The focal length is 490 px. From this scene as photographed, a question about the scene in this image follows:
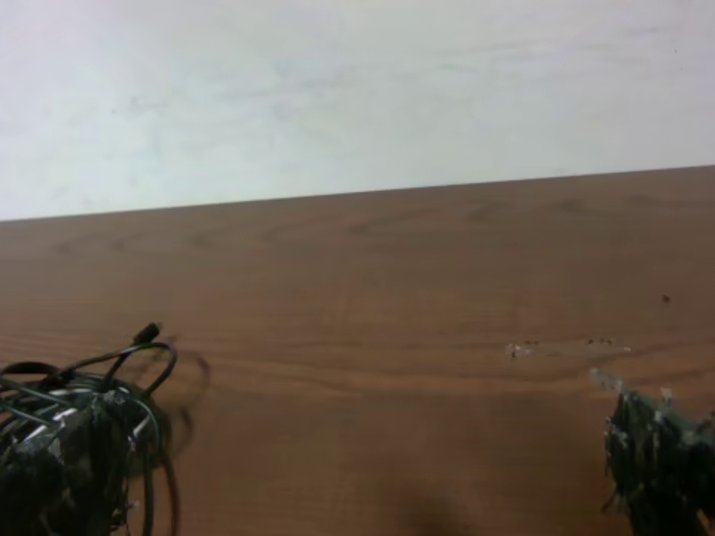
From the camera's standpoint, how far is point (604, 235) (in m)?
0.44

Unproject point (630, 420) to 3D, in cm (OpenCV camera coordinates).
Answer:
(4.7, 2.6, 8.3)

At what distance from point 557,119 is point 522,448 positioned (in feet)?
1.25

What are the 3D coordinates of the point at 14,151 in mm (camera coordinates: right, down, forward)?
(-472, -161, 658)

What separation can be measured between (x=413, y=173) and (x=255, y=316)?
27.0 centimetres

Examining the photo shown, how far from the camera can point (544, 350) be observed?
13.06 inches

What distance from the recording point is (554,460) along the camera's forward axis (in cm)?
26.2

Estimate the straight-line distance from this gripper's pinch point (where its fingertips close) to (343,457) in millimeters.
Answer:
205

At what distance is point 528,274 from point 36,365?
1.359 ft

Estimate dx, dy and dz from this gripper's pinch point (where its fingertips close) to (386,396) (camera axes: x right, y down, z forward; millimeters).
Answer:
(19, 51, 225)

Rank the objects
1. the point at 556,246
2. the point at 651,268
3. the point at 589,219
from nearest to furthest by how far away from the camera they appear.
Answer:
1. the point at 651,268
2. the point at 556,246
3. the point at 589,219

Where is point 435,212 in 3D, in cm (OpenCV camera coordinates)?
(8.6, -6.2, 53.4)

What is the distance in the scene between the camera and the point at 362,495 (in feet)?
0.86

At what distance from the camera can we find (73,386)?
0.33m

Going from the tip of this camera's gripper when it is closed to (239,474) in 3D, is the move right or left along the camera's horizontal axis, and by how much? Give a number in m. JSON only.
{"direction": "left", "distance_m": 0.070}

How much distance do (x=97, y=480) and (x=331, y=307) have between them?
328 mm

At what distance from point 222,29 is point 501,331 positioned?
440mm

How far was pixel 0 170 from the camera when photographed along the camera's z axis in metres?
0.68

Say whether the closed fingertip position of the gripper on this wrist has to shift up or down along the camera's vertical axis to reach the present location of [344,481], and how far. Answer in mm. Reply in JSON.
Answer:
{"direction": "down", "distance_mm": 85}

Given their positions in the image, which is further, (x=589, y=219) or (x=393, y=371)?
(x=589, y=219)

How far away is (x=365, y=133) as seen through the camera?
0.56 m

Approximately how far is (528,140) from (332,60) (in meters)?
0.23

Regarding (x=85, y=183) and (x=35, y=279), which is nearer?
(x=35, y=279)

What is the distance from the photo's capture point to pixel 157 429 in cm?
30.5

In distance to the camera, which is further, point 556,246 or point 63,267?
point 63,267

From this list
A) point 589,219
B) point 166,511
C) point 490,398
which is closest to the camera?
point 166,511

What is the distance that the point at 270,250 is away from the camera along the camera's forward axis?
0.52 meters
